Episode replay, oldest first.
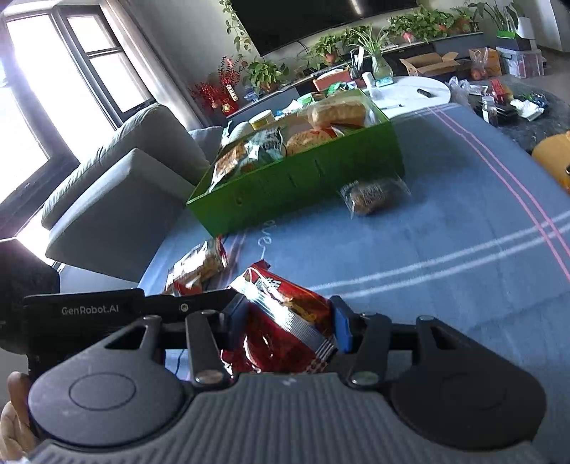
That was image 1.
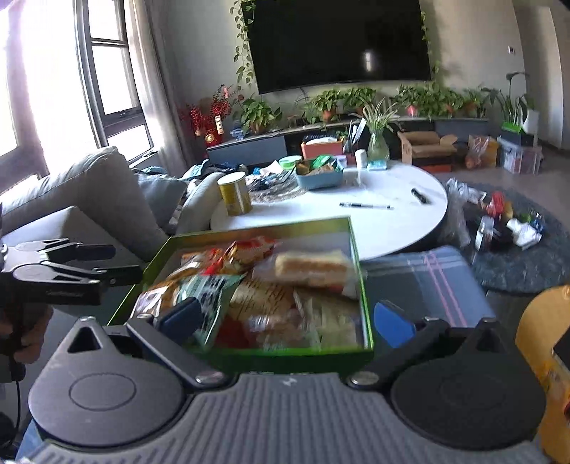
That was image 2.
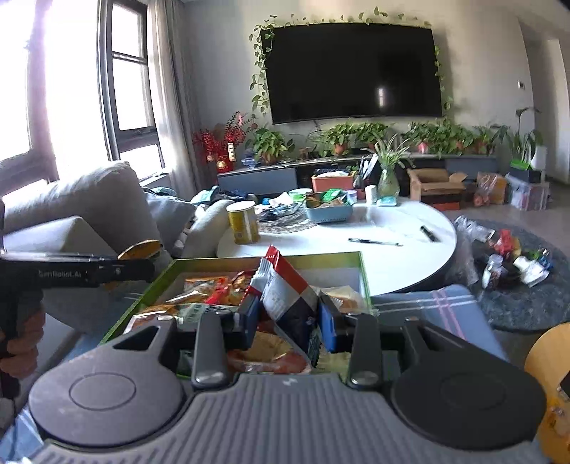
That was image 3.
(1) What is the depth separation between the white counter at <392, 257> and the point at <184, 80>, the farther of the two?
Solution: 51.4 in
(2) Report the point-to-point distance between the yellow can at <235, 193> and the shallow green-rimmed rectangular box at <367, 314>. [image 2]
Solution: 25.6 in
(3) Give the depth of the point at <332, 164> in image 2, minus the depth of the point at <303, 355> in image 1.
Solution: 31.6 in
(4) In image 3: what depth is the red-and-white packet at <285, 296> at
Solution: 4.9 in
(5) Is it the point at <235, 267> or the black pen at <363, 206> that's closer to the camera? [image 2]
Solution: The point at <235, 267>
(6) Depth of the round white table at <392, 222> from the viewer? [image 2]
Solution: 24.5 in
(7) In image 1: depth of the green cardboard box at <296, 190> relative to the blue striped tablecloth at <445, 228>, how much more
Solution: 4.3 in
